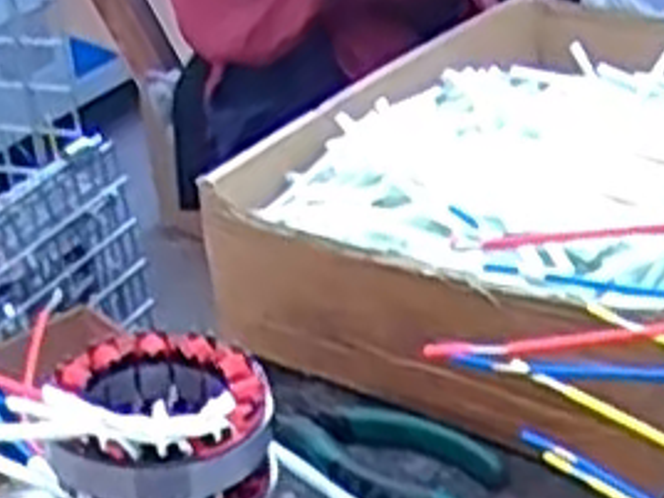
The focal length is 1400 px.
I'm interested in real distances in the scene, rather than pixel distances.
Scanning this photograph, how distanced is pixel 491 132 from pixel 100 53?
4.559 ft

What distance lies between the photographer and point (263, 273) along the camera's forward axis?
65.3cm

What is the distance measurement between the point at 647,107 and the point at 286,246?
0.842ft

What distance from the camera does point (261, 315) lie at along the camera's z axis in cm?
66.7

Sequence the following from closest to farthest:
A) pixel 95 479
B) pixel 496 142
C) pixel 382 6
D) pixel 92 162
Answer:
pixel 95 479 < pixel 496 142 < pixel 382 6 < pixel 92 162

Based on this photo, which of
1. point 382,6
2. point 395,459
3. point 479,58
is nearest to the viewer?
point 395,459

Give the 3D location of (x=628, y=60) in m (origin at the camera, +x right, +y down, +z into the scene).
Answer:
(0.172, -0.109, 0.808)

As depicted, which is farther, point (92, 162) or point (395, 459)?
point (92, 162)

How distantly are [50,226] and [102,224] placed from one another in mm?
57

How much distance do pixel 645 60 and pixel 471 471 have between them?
1.045ft

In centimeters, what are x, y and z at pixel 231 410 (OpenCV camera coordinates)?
(-3.7, 6.0, 52.3)

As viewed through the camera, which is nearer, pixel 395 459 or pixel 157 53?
pixel 395 459

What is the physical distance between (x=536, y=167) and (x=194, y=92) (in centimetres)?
57.2

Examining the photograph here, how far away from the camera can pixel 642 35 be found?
2.662 ft

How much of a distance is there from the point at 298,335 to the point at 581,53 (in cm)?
27.3

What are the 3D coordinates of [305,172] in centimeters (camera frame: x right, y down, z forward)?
(-1.3, -3.7, 68.2)

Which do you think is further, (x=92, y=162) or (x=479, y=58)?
(x=92, y=162)

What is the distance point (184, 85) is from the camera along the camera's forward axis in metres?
1.195

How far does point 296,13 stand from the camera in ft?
3.588

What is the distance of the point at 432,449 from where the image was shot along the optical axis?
1.968ft

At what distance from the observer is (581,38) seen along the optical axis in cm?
82.0

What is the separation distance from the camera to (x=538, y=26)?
0.820 metres

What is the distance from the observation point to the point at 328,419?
607 mm
